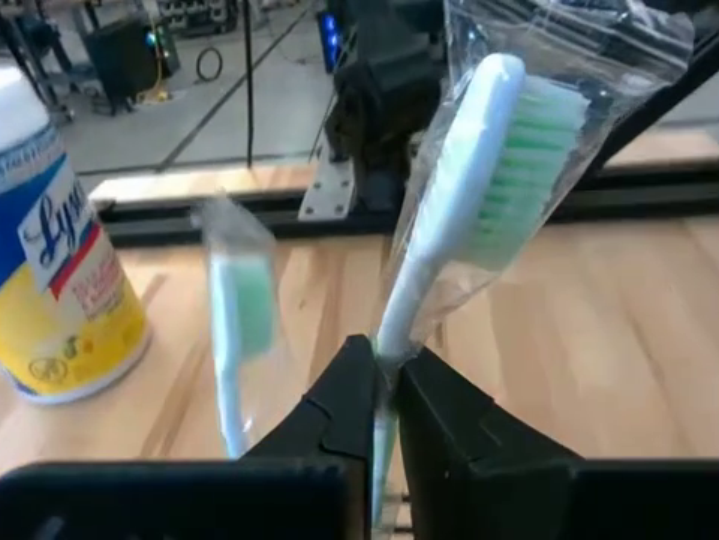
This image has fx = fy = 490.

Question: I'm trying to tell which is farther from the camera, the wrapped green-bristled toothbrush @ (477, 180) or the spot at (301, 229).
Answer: The spot at (301, 229)

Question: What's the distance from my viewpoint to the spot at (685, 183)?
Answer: ~553 millimetres

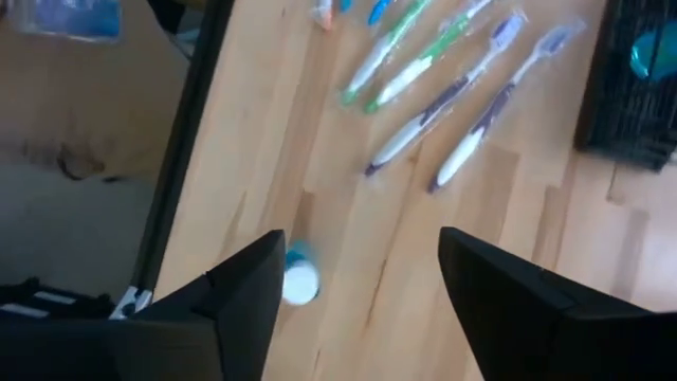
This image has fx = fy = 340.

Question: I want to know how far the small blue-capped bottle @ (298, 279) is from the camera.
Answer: ~202 millimetres

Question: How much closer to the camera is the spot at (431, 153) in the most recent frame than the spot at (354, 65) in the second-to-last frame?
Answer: 101 millimetres

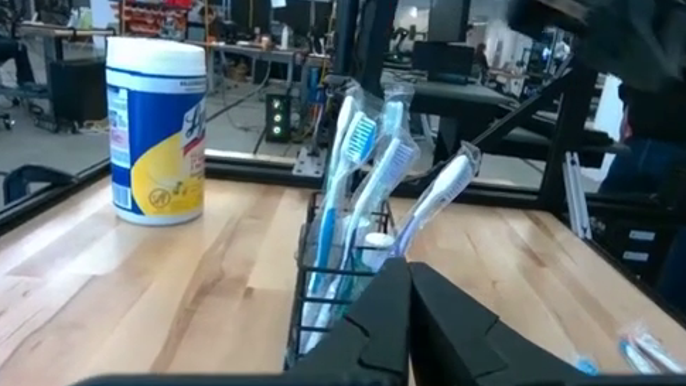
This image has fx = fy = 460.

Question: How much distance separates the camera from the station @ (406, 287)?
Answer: ~88 millimetres

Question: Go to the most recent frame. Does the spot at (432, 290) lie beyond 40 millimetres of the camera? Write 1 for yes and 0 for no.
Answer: 1

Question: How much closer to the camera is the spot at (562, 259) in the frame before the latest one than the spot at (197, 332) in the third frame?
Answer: 112 millimetres

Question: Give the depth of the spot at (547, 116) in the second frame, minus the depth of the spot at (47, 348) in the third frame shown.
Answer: -77 millimetres

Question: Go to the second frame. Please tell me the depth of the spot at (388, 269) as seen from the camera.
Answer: ~298 millimetres

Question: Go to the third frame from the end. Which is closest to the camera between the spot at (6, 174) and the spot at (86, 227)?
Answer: The spot at (6, 174)

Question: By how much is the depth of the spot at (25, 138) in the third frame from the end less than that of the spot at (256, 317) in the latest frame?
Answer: 163 millimetres

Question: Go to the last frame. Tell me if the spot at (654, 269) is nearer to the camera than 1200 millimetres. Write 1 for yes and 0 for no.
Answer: 1

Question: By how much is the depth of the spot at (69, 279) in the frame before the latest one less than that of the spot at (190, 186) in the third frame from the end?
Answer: 396 millimetres

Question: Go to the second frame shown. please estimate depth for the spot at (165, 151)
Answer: ~286 millimetres

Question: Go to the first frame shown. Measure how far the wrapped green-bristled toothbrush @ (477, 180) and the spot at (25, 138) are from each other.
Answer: ~308 millimetres

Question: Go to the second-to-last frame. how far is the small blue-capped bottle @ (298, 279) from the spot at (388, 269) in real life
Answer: ~118 millimetres

